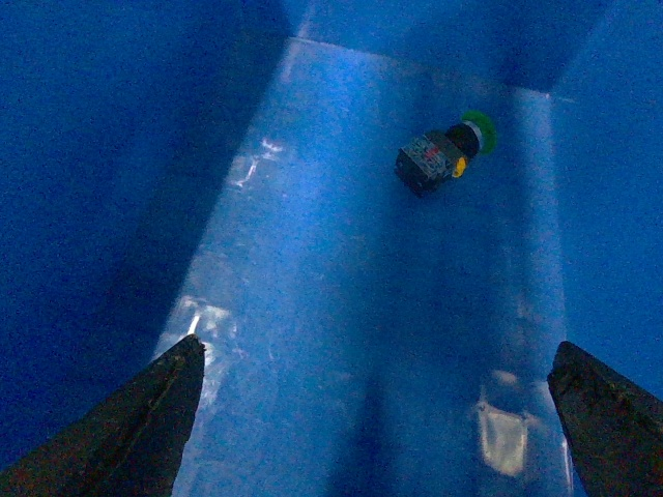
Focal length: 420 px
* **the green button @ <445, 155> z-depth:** 29.8 cm
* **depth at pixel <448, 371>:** 27.2 cm
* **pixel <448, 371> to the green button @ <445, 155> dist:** 15.1 cm
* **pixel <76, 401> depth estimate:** 24.3 cm
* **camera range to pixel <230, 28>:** 36.6 cm
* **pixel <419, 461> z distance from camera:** 24.8 cm
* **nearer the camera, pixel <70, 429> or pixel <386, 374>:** pixel <70, 429>
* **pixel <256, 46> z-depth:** 38.4 cm
